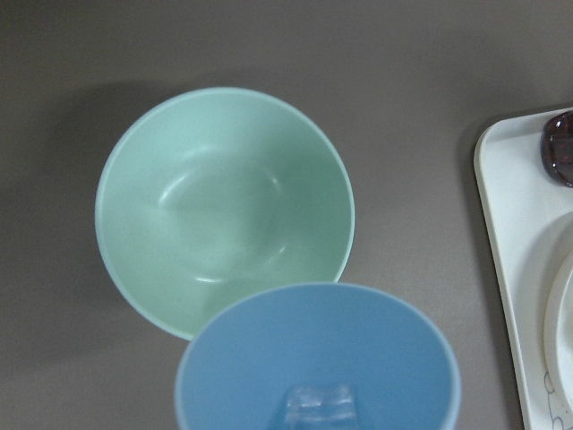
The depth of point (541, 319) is 35.4 cm.
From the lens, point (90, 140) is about 25.4 cm away.
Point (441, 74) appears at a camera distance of 34.0 cm.
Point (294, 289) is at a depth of 16.4 cm.
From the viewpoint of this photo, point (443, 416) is 14.1 cm away.
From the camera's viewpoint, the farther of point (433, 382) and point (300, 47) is point (300, 47).
